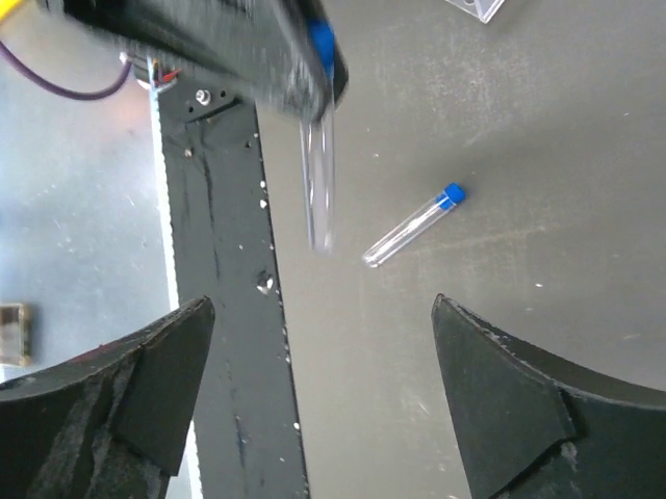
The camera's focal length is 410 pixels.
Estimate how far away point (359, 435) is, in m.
0.303
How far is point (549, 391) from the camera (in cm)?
7.2
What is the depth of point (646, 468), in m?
0.055
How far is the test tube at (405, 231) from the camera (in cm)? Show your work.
Real span: about 8.6 cm
Edge pixels: (366, 263), (461, 188)
Span in pixels = sqrt((461 - 366)^2 + (263 - 188)^2) = 121 px
Distance from the camera = focal length * real span / span in pixels = 410 * 8.6 / 121 = 29.1 cm
